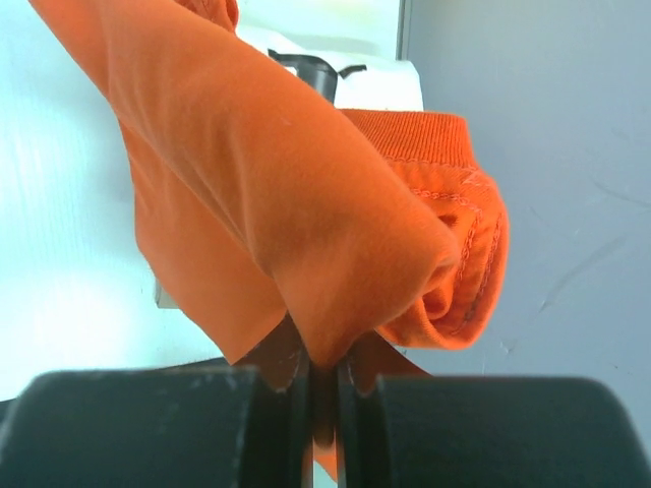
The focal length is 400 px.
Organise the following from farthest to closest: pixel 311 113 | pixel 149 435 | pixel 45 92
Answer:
pixel 45 92 > pixel 311 113 > pixel 149 435

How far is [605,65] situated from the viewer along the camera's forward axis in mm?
352

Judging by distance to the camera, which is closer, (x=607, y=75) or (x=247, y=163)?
(x=247, y=163)

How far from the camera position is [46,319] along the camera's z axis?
0.367 meters

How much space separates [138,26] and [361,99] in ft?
0.873

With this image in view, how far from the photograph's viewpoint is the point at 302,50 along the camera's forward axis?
365mm

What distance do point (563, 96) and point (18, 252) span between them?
526 mm

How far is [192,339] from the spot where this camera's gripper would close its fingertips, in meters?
0.344

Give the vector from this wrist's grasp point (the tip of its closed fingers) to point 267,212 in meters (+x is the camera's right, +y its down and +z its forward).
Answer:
(-0.018, -0.029, -0.029)

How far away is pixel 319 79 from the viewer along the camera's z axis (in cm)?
36.4

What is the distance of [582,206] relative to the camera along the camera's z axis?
37.7cm

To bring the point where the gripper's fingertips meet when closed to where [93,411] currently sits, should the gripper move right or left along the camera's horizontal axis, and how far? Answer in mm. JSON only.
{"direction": "left", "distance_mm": 18}

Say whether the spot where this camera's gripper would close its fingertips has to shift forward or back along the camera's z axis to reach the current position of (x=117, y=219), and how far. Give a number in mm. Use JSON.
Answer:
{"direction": "forward", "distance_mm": 237}

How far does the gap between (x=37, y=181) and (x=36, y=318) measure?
4.95 inches

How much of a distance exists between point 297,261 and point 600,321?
0.367 m

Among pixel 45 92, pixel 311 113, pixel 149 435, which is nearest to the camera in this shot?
pixel 149 435

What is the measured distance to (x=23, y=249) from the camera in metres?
0.350

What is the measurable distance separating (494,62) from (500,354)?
0.331 meters

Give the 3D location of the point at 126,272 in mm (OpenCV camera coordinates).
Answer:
(-208, 21, 398)

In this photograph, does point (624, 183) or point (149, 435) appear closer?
point (149, 435)

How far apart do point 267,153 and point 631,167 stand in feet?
1.174

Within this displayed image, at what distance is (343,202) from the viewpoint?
0.109 meters

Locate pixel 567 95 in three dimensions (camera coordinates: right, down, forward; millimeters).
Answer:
(225, -152, 381)

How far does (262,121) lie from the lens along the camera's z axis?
4.85 inches

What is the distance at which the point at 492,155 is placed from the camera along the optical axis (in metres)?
0.451

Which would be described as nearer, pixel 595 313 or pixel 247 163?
pixel 247 163

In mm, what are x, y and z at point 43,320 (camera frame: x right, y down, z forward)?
(-270, 63, 365)
